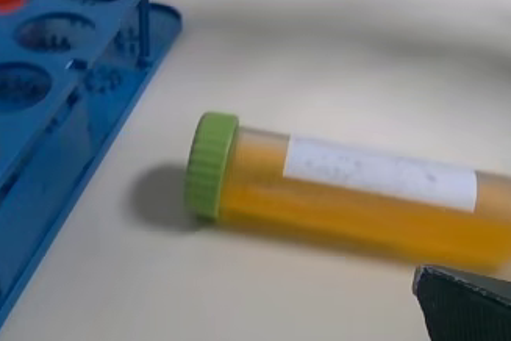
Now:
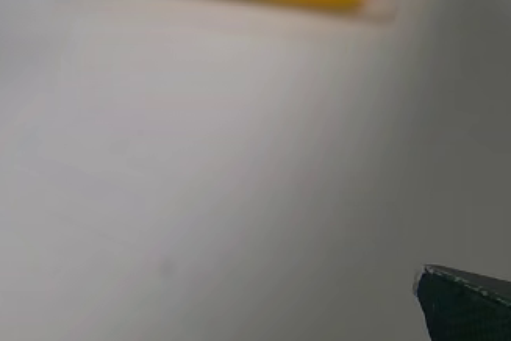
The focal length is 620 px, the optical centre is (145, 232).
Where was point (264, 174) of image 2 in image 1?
out of view
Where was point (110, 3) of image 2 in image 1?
[247, 267]
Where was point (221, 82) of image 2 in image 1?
out of view
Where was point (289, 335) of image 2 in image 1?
out of view
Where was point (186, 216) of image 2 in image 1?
out of view
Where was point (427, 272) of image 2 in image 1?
on the gripper
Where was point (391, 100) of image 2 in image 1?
out of view
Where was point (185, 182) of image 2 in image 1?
out of view
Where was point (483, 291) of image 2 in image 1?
on the gripper
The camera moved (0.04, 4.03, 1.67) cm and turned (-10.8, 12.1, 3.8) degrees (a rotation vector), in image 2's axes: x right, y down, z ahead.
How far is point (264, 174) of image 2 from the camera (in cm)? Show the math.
Same point in image 1: out of view, so can't triangulate
Depth ≈ 15.3 cm
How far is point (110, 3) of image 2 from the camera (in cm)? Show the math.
Same point in image 1: (247, 267)
Lens distortion: small
Corrected for the turn = (247, 267) rotated by (10.8, -12.1, -3.8) degrees = (113, 147)
Parallax in y = 147 − 3 = 144 px
Pixels from centre = 147 − 232 = -85 px
Depth = (focal length × move down − pixels from centre × move ahead) / parallax = (620 × 4.03 − (-85) × 1.67) / 144 = (2498.6 − (-141.95)) / 144 = 2640.55 / 144 = 18.3 cm
